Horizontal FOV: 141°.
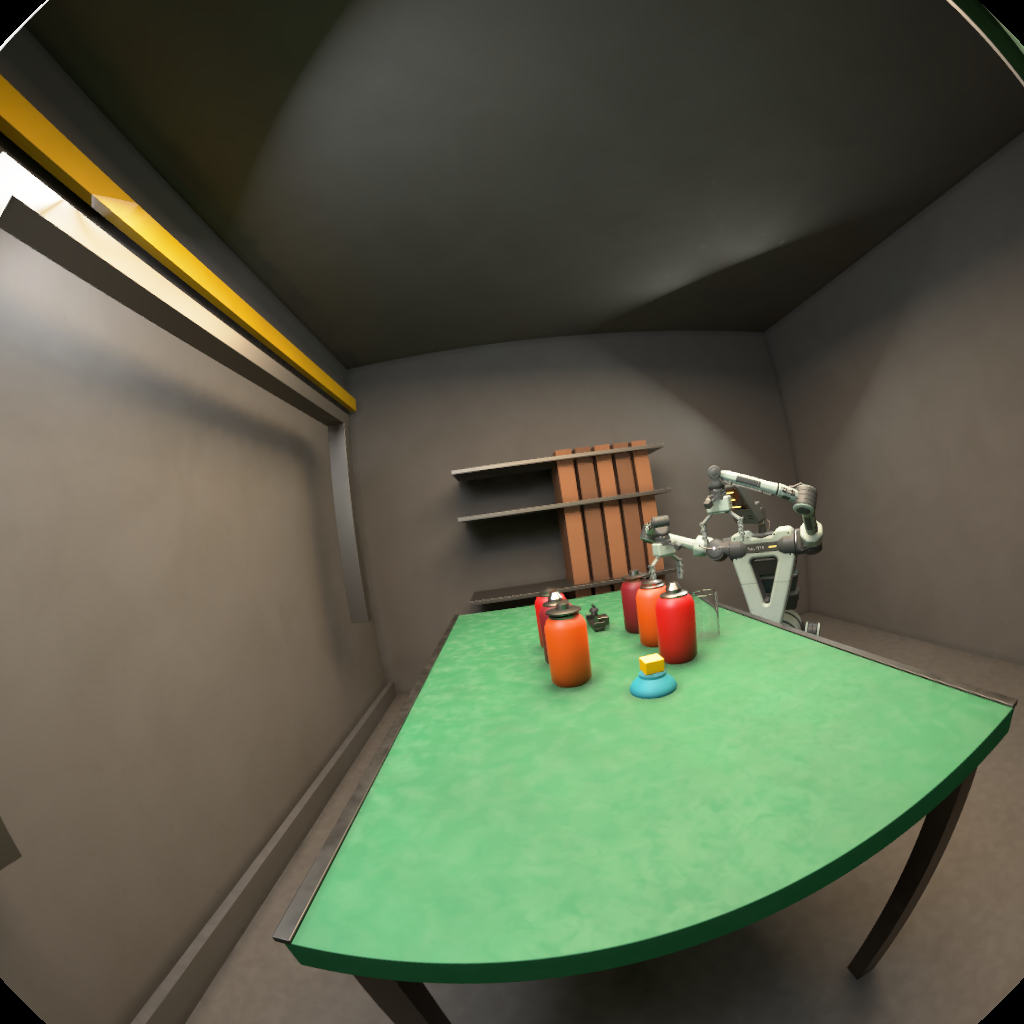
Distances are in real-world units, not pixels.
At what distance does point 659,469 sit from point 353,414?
2.407 meters

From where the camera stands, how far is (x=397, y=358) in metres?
3.044

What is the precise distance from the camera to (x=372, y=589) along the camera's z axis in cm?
298.5

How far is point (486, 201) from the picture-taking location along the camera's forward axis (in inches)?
58.60

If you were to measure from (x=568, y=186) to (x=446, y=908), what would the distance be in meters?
2.189

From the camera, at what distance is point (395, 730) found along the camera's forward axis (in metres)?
0.766

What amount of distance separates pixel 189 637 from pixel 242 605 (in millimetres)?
356

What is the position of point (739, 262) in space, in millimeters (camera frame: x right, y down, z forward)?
(1436, -1574, 2033)

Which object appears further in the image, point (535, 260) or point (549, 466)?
point (549, 466)

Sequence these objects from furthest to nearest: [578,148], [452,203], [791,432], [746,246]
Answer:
[791,432] > [746,246] > [452,203] > [578,148]

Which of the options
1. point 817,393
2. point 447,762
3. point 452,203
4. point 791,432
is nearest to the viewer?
point 447,762

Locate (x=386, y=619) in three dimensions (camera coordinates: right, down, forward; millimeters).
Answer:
(-945, 810, 2978)

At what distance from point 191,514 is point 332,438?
3.378 feet

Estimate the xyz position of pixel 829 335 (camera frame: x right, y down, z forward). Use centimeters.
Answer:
(240.1, -133.5, 231.6)

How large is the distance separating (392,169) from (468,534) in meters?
2.362

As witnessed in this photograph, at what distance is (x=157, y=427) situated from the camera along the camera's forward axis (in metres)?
0.995

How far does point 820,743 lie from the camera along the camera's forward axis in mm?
438

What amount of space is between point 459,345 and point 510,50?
2341 mm

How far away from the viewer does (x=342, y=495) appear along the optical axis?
2.082m

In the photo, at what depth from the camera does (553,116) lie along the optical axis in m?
1.020

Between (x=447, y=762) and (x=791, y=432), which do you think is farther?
(x=791, y=432)

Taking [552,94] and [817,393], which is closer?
[552,94]

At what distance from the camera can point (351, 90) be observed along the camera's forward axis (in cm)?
76.6
